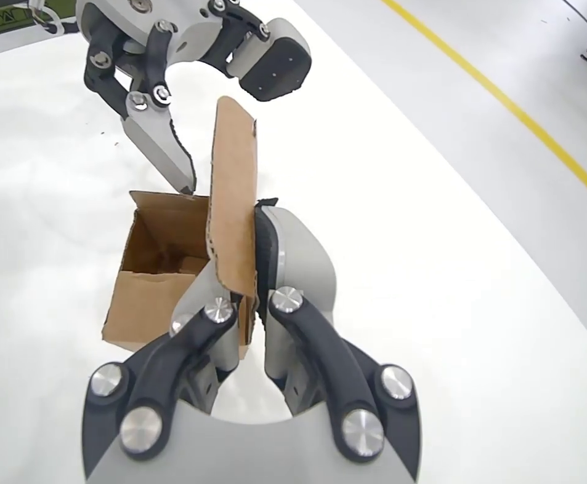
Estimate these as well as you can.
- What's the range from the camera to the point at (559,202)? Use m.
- The point at (559,202) sits 1.371 m from the camera.
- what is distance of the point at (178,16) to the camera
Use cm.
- The camera sees the point at (178,16) at a depth of 14.3 cm.
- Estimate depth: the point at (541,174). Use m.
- The distance between the lens and the point at (541,174) is 1.428 m.
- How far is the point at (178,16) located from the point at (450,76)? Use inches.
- Between the point at (178,16) and the point at (450,76), the distance is 75.1 in.
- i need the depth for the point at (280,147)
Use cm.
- The point at (280,147) appears at a camera distance of 33.3 cm.
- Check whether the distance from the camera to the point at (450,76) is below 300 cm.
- Yes.
